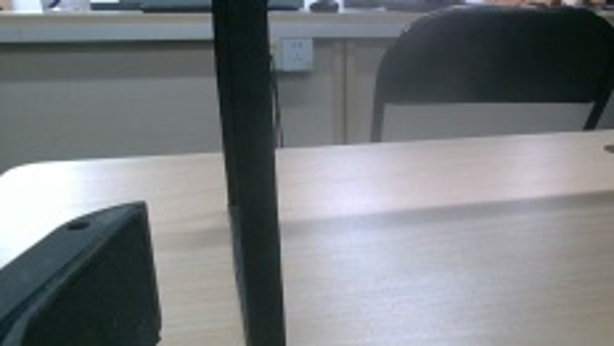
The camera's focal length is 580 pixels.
Of the long counter located at column 99, row 25 and the wooden table located at column 496, row 265, which sits deeper in the scene? Answer: long counter
Of the black chair located at column 496, row 67 and the surface at column 594, row 307, which sits deeper in the scene? Answer: black chair located at column 496, row 67
Of the surface at column 602, row 33 and the surface at column 104, row 120, which sits deeper in the scene? Answer: surface at column 104, row 120
Of the surface at column 175, row 1 and the surface at column 54, row 96, which sits deeper in the scene? Answer: surface at column 175, row 1
Of the surface at column 472, row 99 and the surface at column 138, row 141, which sits deeper in the scene? Answer: surface at column 138, row 141
How far from the surface at column 54, row 96 is the wooden table located at column 496, row 265, in feet? Number only. Answer: 4.6
